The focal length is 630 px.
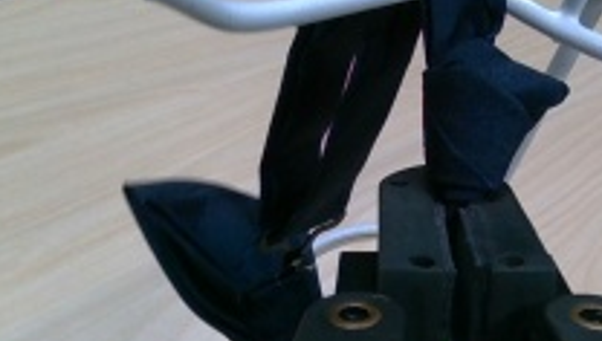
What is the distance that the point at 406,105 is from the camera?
0.394 meters

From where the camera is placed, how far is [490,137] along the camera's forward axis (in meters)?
0.095

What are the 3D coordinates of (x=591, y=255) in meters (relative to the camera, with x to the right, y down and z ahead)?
(0.163, 0.047, 0.331)

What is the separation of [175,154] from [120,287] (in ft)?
0.274

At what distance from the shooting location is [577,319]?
0.070m

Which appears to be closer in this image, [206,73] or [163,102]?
[163,102]

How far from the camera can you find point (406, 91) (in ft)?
1.321

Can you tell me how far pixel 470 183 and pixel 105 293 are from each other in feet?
0.716

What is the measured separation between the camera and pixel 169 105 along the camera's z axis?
14.32 inches

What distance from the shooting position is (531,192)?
35.8 centimetres

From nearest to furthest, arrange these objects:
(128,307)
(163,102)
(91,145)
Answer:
(128,307)
(91,145)
(163,102)

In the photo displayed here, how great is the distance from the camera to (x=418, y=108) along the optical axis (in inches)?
15.53

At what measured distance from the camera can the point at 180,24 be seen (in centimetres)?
41.5

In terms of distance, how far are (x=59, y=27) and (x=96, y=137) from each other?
92 millimetres

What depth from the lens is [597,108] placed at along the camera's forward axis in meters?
0.425

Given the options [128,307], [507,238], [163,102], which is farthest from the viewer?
[163,102]

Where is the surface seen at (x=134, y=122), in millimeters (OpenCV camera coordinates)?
(-86, -24, 351)

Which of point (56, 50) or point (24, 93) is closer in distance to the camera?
point (24, 93)

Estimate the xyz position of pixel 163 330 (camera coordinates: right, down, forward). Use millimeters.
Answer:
(-57, 68, 271)

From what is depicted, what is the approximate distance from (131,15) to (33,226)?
0.167m

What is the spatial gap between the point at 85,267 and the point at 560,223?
0.816 feet

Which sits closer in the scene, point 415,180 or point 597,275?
point 415,180
